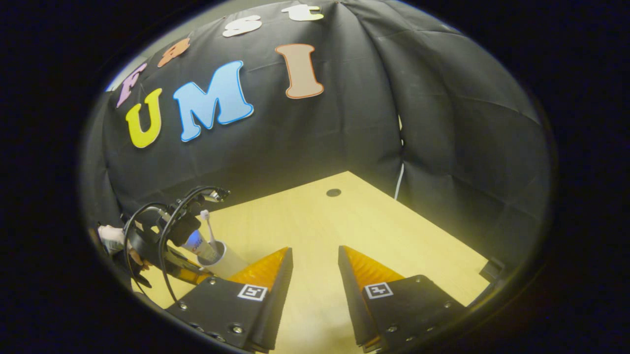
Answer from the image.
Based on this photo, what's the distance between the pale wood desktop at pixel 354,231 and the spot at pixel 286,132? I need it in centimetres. 42.6
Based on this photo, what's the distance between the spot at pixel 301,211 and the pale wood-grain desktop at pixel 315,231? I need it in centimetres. 11.0
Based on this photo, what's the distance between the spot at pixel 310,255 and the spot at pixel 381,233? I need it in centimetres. 16.5
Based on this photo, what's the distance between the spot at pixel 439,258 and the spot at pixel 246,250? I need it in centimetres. 43.1
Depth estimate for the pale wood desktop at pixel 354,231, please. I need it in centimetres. 35.5
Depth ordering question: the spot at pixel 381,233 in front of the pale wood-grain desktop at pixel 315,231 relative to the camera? yes
